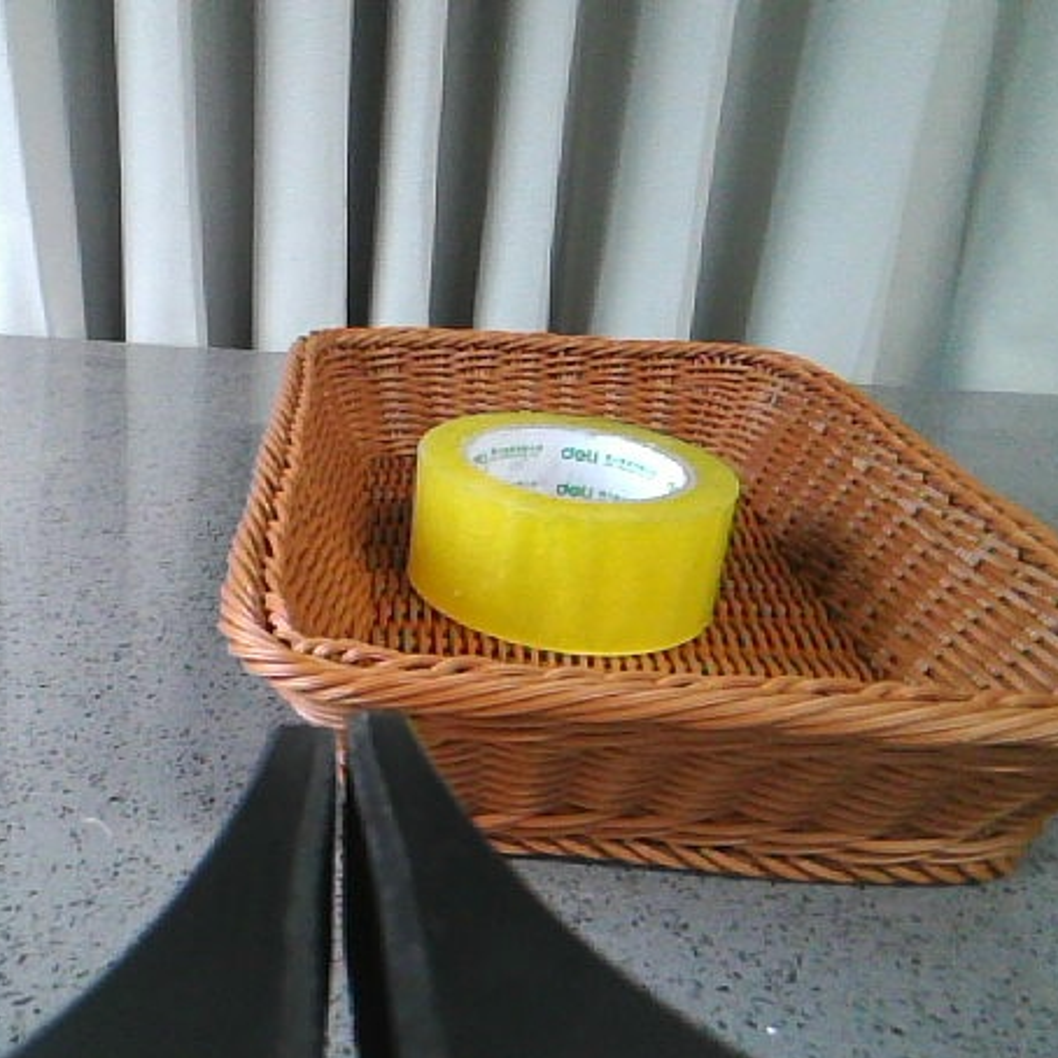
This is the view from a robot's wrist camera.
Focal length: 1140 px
**What's the tape at column 572, row 532's width (cm)?**
10.5 centimetres.

